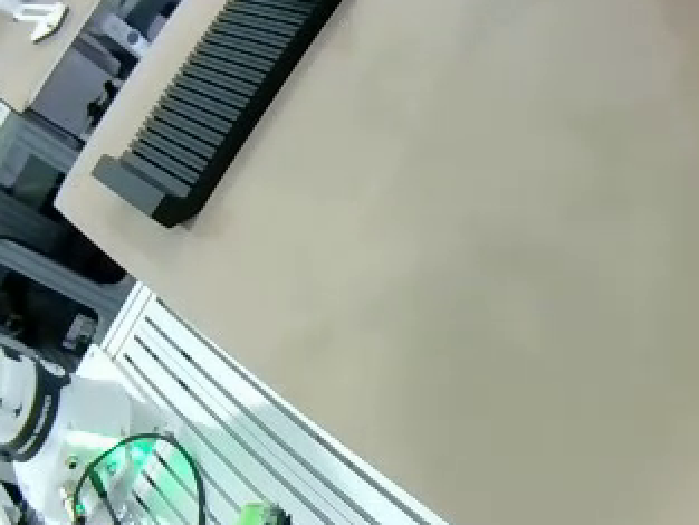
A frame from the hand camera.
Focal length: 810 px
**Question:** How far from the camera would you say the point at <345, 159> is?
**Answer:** Looks like 74.4cm.

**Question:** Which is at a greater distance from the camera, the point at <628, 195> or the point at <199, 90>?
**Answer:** My answer is the point at <199, 90>.

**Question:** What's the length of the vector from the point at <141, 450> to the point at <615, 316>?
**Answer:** Approximately 67.5cm.

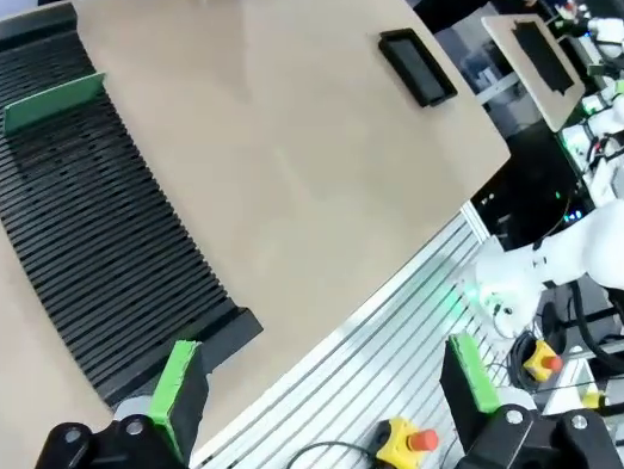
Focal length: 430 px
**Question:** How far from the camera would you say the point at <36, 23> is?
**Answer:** Looks like 40.6cm.

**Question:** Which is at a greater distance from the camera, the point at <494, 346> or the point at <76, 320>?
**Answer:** My answer is the point at <494, 346>.

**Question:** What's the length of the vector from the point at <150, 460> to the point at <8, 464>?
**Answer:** Approximately 36.3cm.

